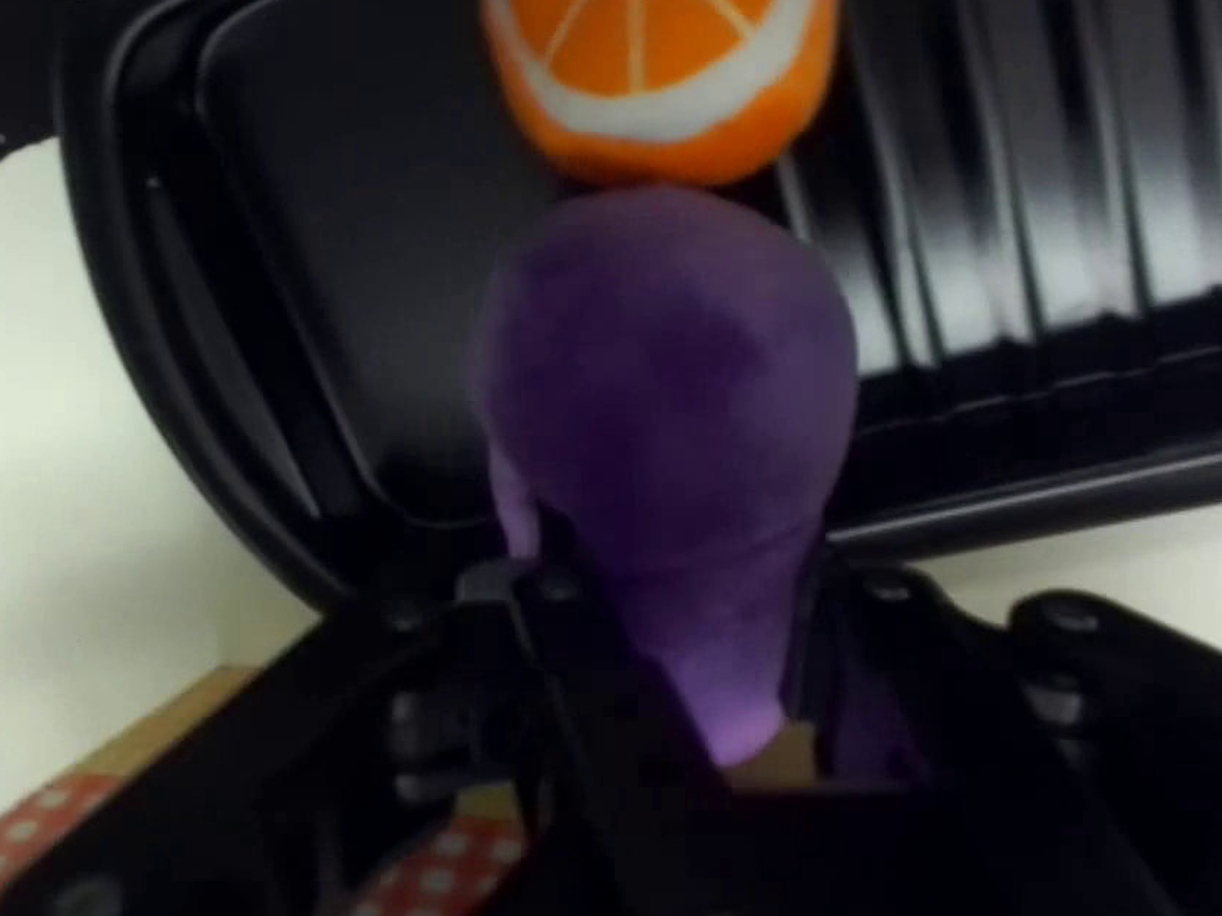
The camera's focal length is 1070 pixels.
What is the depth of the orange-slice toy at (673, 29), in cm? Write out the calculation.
Physical span ~ 5.0 cm
Edges: (486, 29), (836, 29)
Span in the image = 836 - 486 = 350 px
Depth = focal length * physical span / span in the image = 1070 * 5.0 / 350 = 15.3 cm
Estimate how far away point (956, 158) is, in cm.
19.2
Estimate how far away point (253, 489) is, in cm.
22.6
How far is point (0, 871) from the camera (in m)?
0.206
